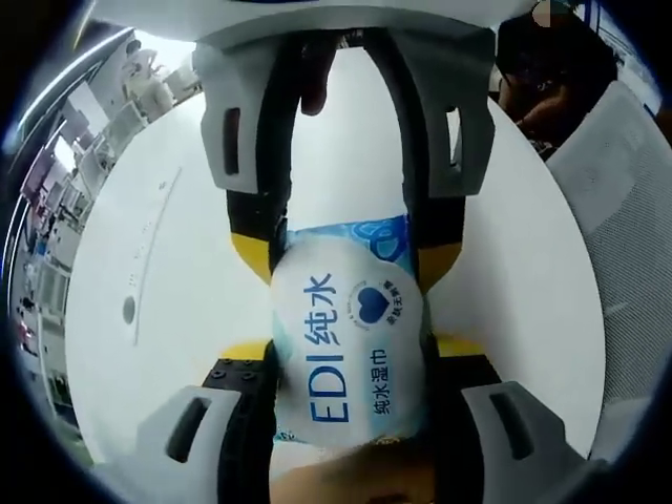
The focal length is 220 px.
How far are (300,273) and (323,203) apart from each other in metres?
0.11

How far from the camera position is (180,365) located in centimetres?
15.1

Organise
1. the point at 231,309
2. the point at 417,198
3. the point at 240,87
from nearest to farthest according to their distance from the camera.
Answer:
1. the point at 240,87
2. the point at 417,198
3. the point at 231,309

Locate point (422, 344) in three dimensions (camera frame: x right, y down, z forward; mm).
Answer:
(36, 47, 93)

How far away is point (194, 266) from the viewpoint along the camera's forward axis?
198mm

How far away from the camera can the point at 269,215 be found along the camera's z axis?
0.09 metres

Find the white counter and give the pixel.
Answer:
(158, 315)

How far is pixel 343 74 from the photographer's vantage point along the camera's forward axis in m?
0.35

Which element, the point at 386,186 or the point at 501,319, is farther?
the point at 386,186

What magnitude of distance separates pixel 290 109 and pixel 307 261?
2.84 inches

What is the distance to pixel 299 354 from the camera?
0.306 feet

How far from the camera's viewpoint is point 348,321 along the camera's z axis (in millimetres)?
97

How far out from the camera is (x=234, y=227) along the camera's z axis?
9.2cm

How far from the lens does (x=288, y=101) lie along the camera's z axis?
0.07 meters

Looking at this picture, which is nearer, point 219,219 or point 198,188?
point 219,219

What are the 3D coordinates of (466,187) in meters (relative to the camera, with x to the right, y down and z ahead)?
(0.043, -0.020, 0.069)

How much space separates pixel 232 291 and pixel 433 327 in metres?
0.17

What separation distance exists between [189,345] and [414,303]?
8.13 inches
